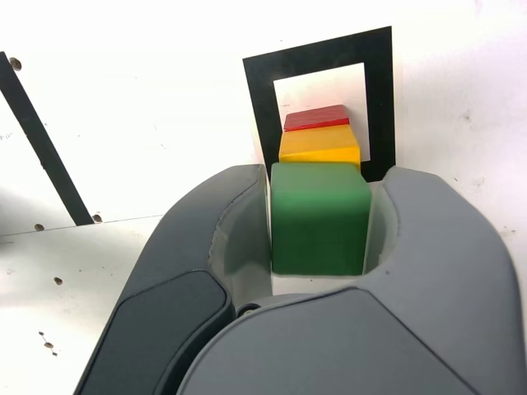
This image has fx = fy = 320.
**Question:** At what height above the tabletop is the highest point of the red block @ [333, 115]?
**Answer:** 0.041 metres

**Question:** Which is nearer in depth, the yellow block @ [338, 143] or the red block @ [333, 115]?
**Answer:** the yellow block

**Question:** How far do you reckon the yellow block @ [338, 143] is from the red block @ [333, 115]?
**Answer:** 0.045 metres

